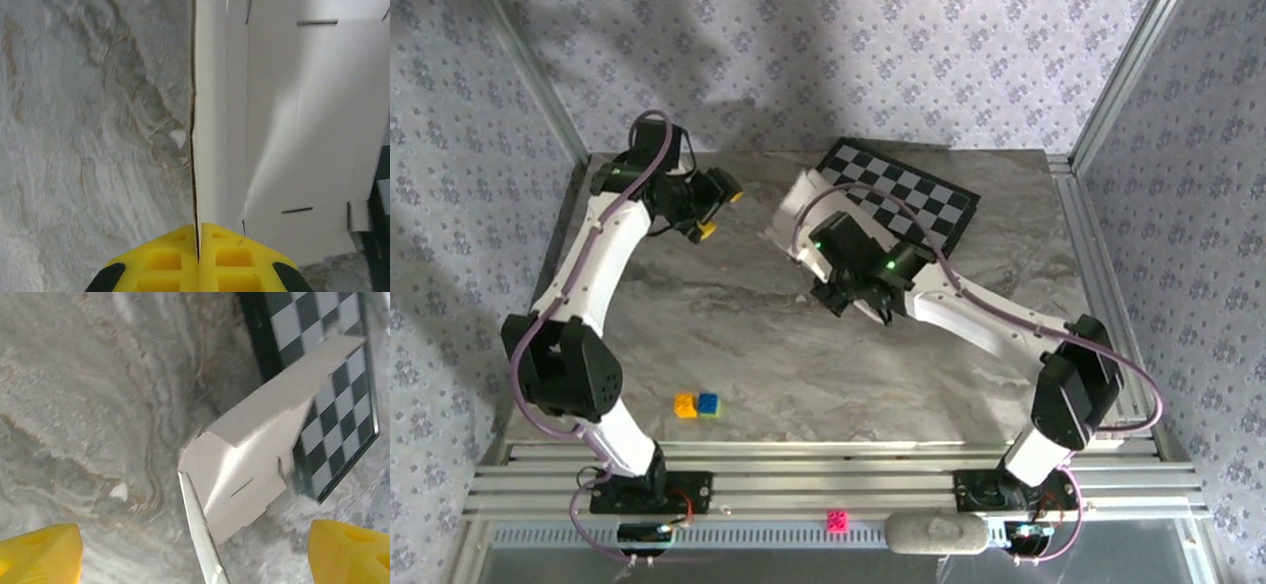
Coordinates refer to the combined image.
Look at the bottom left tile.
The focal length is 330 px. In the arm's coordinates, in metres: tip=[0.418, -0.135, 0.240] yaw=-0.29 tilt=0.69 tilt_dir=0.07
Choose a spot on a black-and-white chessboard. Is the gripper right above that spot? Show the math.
Black-and-white chessboard: at (319, 329)
Spot straight below the gripper: (24, 410)
Gap right in the picture ≈ 0.330 m
Gap up in the picture ≈ 0.066 m
Picture right, in the arm's axes = (cos(yaw), sin(yaw)) = (cos(-0.29), sin(-0.29)) = (0.958, -0.286)
Picture up, in the arm's axes = (-sin(yaw), cos(yaw)) = (0.286, 0.958)
Move = gap right × picture right + gap up × picture up = 0.330 × (0.958, -0.286) + 0.066 × (0.286, 0.958) = (0.335, -0.031) m
Goal = tip + move = (0.418, -0.135) + (0.335, -0.031) = (0.753, -0.166) m
Length of the move = √(0.335² + (-0.031)²) = 0.336 m
Lined up (within 0.02 m)? 0.336 ≥ 0.02, so no
